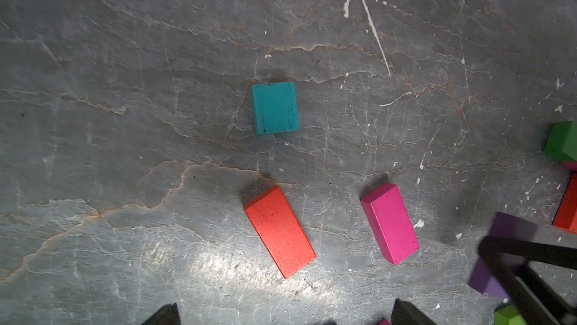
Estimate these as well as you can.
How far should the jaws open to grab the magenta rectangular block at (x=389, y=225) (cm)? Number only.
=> 3.2
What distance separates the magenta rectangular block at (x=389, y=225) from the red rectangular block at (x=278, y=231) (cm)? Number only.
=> 9.4
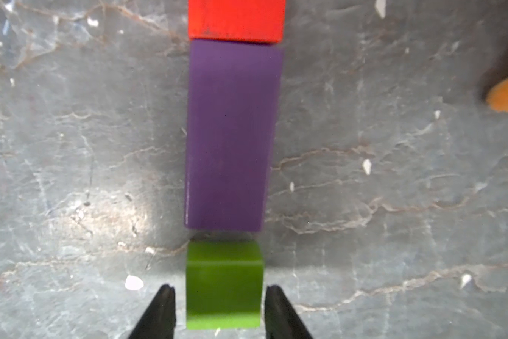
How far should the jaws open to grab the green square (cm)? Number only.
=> 2.9
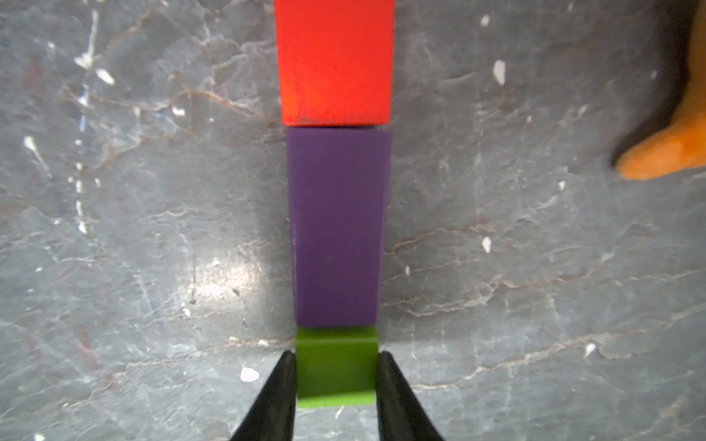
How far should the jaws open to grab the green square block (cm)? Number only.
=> 2.8
